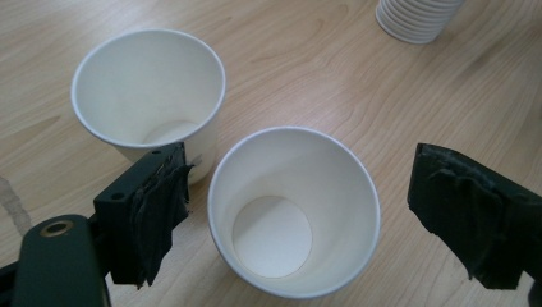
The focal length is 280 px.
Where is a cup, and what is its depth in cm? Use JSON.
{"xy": [150, 82], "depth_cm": 17.1}
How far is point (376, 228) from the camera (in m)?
0.113
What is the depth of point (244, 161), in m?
0.136
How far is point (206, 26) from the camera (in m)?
0.269
